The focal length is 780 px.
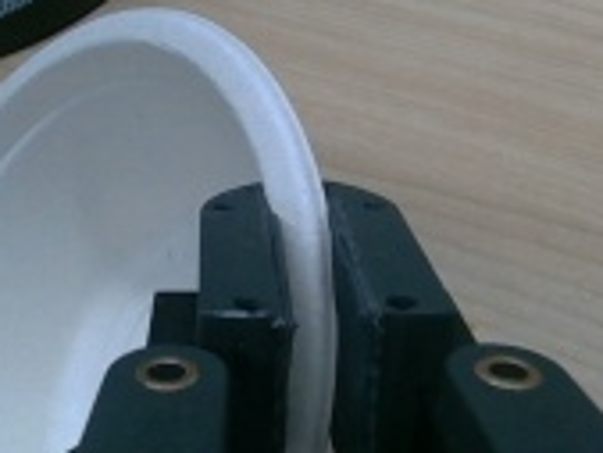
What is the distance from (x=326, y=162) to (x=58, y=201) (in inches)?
3.48

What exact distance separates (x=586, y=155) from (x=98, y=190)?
0.457 ft

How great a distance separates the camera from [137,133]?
17.4 cm

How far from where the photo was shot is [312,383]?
0.291 ft

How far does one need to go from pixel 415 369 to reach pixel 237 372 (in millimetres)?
17

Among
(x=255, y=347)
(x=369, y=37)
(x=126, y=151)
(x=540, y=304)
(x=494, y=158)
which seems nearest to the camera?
(x=255, y=347)

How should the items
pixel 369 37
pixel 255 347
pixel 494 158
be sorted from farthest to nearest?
pixel 369 37
pixel 494 158
pixel 255 347

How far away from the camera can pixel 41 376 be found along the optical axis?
18.8 cm

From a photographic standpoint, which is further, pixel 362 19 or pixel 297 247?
pixel 362 19

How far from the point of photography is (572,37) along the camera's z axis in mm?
261

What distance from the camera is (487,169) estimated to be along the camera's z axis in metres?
0.232

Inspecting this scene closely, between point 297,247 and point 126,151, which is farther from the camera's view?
point 126,151

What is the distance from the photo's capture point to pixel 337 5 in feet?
0.946

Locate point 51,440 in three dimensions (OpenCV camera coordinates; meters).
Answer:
(-0.061, 0.052, 0.184)

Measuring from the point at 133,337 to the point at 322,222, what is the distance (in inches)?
4.06

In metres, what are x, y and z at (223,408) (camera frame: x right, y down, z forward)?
(-0.007, 0.015, 0.066)

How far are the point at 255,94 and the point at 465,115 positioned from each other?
0.144 meters

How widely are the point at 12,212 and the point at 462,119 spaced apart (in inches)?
5.42

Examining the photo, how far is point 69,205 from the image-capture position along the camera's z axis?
18.6 cm

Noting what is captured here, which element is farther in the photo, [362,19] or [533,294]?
[362,19]

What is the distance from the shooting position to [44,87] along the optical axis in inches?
6.89

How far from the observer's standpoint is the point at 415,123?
0.809 ft

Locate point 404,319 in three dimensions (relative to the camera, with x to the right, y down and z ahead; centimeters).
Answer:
(1.0, 0.9, 7.6)
